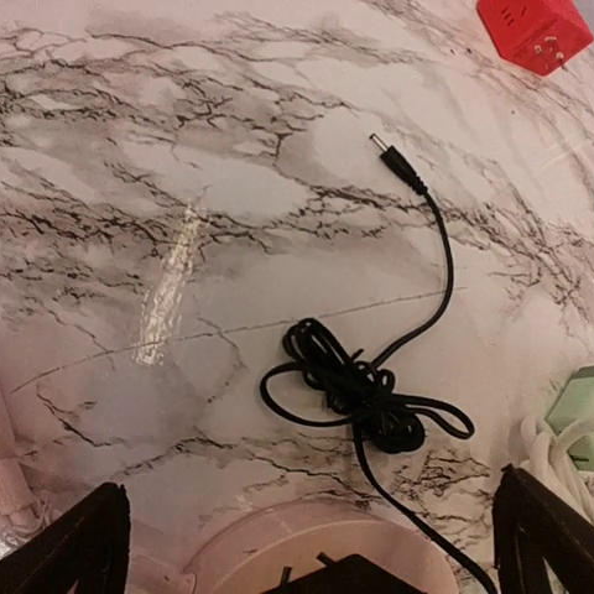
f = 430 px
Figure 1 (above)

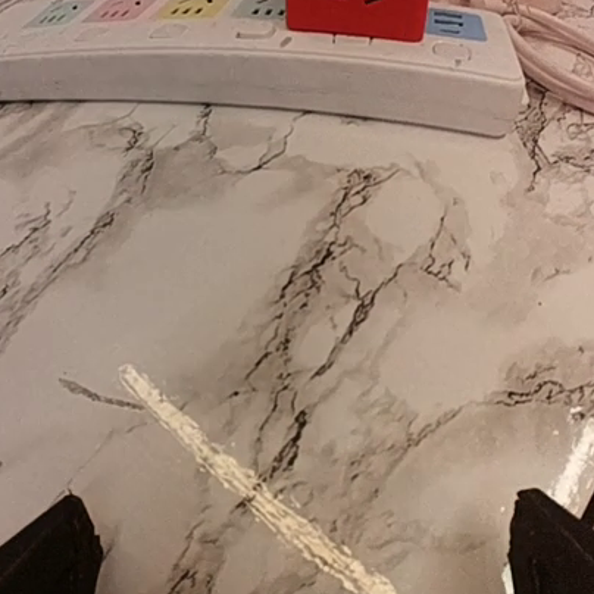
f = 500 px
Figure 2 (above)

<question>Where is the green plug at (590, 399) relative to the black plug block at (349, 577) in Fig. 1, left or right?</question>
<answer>right</answer>
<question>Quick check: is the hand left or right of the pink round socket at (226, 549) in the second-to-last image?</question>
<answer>right</answer>
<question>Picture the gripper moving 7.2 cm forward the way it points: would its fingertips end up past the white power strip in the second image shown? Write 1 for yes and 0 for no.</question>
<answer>0</answer>
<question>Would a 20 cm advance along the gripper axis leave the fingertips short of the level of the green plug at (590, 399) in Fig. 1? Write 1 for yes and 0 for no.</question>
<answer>0</answer>
